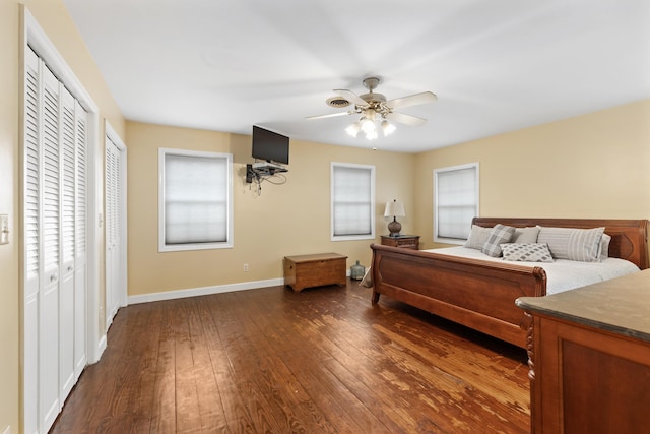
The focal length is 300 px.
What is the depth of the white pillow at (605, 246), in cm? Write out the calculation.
Endpoints: (607, 234), (602, 260)
True size ≈ 31.3 cm
Size in pixels = sqrt((607 - 602)^2 + (260 - 234)^2) = 26 px
Depth = focal length * true size / size in pixels = 300 * 31.3 / 26 = 361.2 cm
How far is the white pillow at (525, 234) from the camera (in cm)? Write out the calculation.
Endpoints: (513, 235), (538, 235)
True size ≈ 32.1 cm
Size in pixels = 538 - 513 = 25 px
Depth = focal length * true size / size in pixels = 300 * 32.1 / 25 = 385.2 cm
